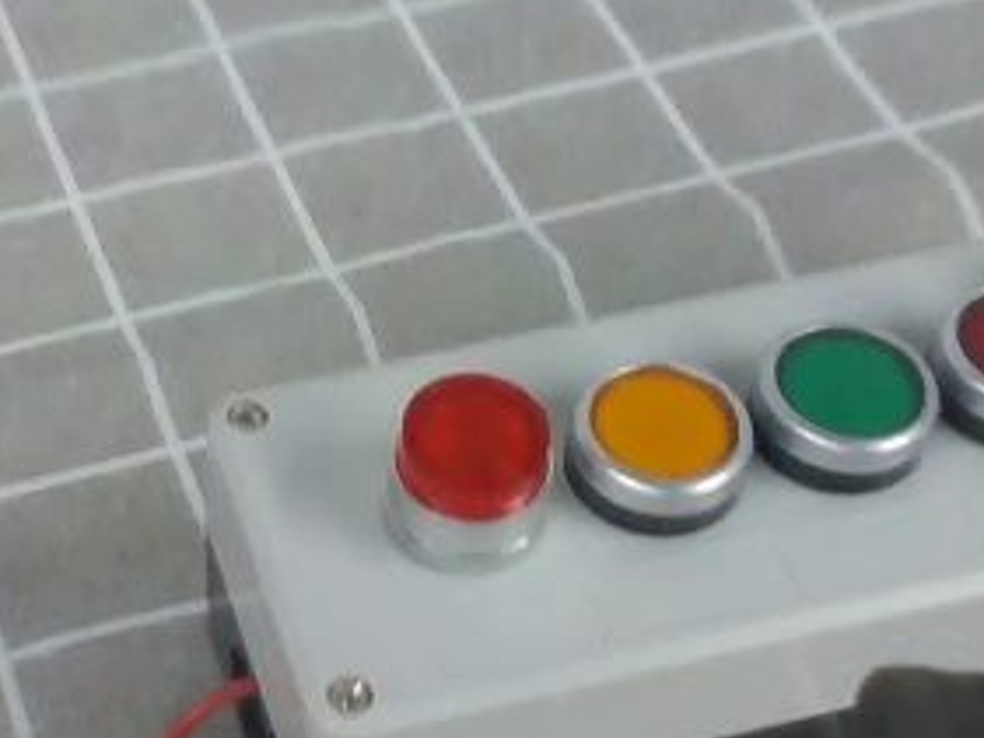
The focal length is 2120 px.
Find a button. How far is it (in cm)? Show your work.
Position in the image: (660, 435)
Edge pixels: (573, 434), (746, 463)
Size in the image = √((746 − 573)² + (463 − 434)²) = 175 px
Physical size ≈ 2.8 cm
Distance from the camera = focal length × physical size ÷ size in the image = 2120 × 2.8 ÷ 175 = 33.9 cm
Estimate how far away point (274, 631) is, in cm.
34.6
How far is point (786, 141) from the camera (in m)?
0.510
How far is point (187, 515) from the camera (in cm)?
44.1
